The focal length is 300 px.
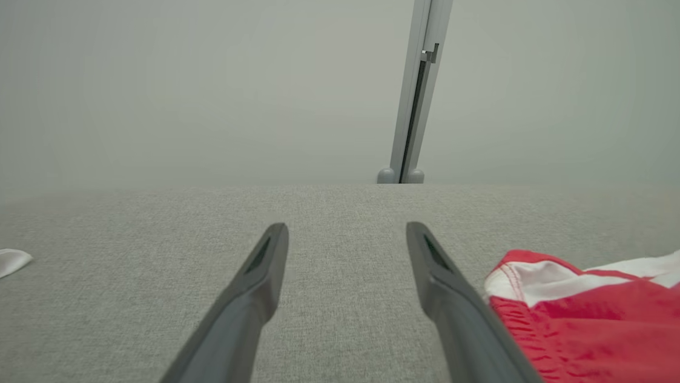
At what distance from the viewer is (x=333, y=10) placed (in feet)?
1.778

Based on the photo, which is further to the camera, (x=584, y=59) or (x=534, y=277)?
(x=584, y=59)

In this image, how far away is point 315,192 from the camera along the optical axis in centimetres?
34.9

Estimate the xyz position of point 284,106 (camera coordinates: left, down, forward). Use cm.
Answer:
(11.1, -17.0, 61.8)

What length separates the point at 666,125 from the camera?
0.689m

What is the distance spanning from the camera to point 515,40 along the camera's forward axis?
580mm

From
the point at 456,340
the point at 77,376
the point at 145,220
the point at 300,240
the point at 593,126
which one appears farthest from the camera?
the point at 593,126

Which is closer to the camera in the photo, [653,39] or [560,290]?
[560,290]

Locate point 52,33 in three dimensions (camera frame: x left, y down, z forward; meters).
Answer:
(0.495, -0.273, 0.520)

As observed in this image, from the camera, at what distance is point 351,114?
0.638 meters

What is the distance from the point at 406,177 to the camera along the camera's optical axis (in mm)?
729

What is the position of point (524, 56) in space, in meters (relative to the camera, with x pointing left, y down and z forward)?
(-0.375, -0.275, 0.595)

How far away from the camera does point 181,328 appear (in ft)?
0.578

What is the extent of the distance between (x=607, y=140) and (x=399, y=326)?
0.850 meters

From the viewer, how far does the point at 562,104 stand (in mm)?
651

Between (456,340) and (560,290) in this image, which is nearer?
(456,340)

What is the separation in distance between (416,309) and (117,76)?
660mm

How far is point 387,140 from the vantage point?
0.674 metres

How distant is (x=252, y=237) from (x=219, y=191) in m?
0.111

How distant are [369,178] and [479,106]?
29.0 cm

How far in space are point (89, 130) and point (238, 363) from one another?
0.745 meters

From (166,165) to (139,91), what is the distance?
15.6 centimetres

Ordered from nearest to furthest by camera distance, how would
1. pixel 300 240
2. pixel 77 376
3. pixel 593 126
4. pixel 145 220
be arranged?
1. pixel 77 376
2. pixel 300 240
3. pixel 145 220
4. pixel 593 126
